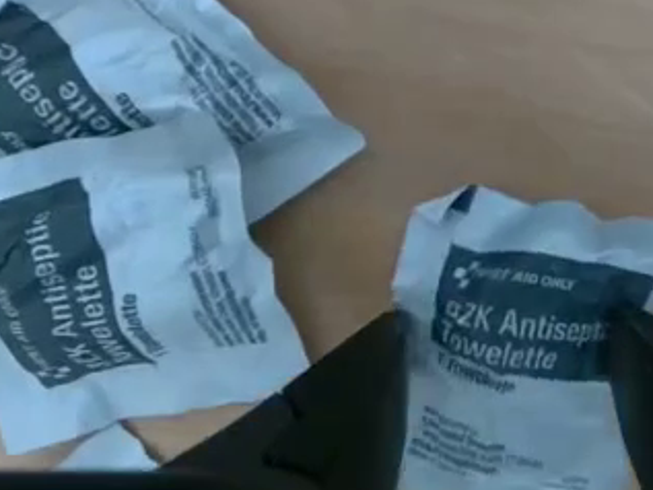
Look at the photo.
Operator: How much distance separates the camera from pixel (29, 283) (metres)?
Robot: 0.113 m.
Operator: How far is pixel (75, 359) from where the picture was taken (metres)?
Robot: 0.118 m.
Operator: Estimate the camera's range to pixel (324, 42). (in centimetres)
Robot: 9.9 cm.
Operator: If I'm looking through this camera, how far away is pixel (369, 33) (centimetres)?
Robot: 9.8 cm.
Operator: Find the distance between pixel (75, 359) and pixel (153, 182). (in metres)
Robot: 0.034 m.
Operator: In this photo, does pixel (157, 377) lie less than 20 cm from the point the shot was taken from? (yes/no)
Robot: Yes.
